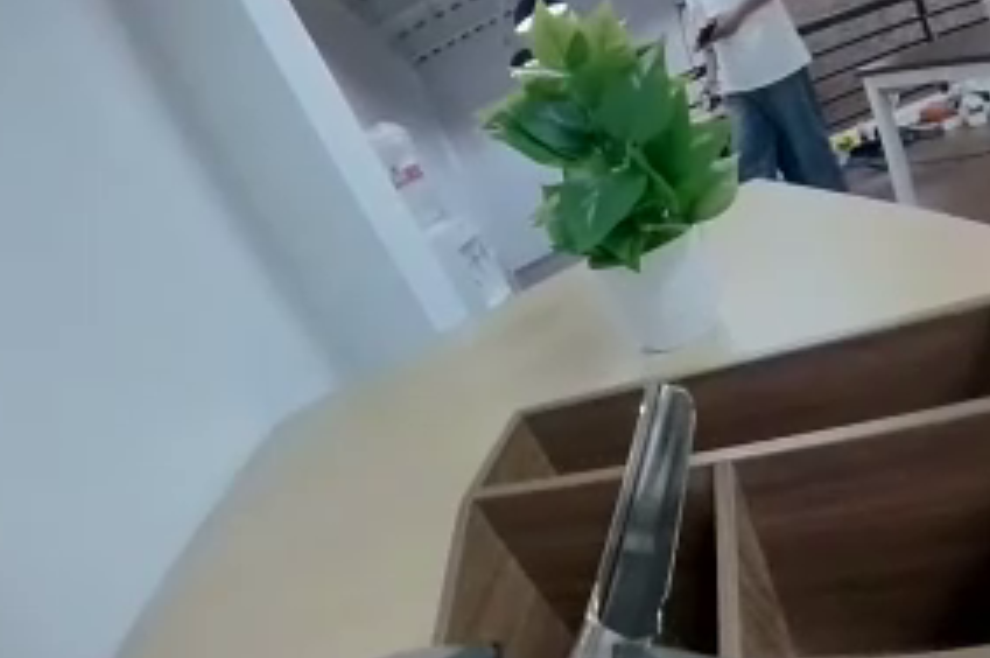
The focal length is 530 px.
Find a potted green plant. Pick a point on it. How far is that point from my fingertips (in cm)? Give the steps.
Where the fingertips would meet: at (533, 632), depth ≈ 10.7 cm
Potted green plant: at (599, 110), depth ≈ 34.6 cm
Ahead = object depth − fingertip depth = 34.6 − 10.7 = 23.9 cm
Right of the fingertips ≈ 3.1 cm
Down from the fingertips ≈ -24.4 cm
Straight-line distance = √(ahead² + right² + down²) = √(23.9² + 3.1² + (-24.4)²) = 34.3 cm
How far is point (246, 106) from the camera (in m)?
1.001
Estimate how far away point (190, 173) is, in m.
0.934
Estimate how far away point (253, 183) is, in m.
1.080
